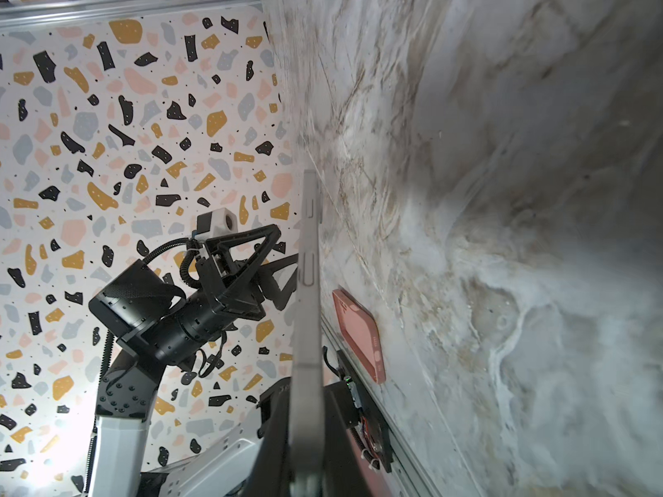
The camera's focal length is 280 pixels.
Find the distance between the surface at (372, 171) and the camera. Use cm.
23.7
Find the distance between the surface at (265, 29) and the camera. Use cm.
63.8
Find the distance between the surface at (637, 62) and the camera. Use cm.
7.8
Find the distance between the surface at (490, 457) and the camera. Use cm.
17.0
Find the distance between the surface at (83, 428) and the camera. Use cm.
64.4
